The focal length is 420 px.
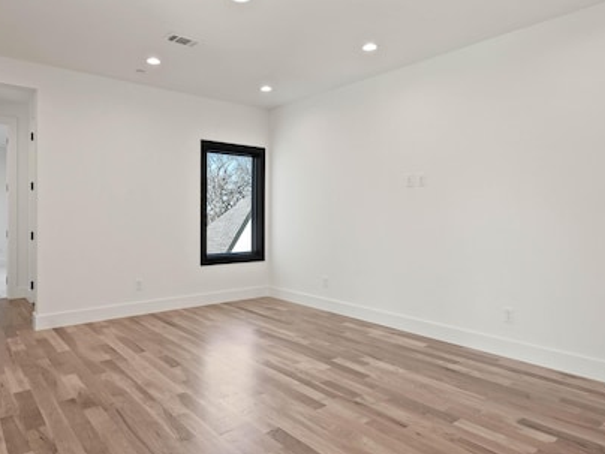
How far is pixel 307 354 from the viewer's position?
3.72m

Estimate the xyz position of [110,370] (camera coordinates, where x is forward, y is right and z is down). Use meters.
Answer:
(3.19, -1.50, 1.11)

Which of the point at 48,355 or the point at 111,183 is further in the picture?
the point at 111,183

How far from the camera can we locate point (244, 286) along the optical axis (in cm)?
602

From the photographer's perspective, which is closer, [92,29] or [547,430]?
[547,430]

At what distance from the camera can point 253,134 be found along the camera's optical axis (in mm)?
6052

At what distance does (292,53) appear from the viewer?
399cm

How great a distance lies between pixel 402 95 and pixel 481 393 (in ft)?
9.74

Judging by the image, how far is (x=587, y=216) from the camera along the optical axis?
11.0 ft

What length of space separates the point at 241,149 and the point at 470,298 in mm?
3544

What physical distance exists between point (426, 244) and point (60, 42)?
13.1 feet

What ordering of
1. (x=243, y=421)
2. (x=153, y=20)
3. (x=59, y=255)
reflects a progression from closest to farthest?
(x=243, y=421) < (x=153, y=20) < (x=59, y=255)

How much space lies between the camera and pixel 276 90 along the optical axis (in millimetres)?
5248

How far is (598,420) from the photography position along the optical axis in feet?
8.97

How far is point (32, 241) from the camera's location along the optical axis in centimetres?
483

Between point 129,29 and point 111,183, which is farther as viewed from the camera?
point 111,183

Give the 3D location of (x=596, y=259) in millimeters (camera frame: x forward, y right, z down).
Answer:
(3344, 2175, 235)

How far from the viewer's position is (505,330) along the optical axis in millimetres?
3856

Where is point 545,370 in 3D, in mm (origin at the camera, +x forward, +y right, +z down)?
(3531, 1892, 1120)

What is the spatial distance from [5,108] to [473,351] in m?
6.34

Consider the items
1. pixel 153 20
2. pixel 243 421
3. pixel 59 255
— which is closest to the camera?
pixel 243 421

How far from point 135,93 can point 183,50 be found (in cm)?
134

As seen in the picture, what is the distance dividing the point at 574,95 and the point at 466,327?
216 centimetres
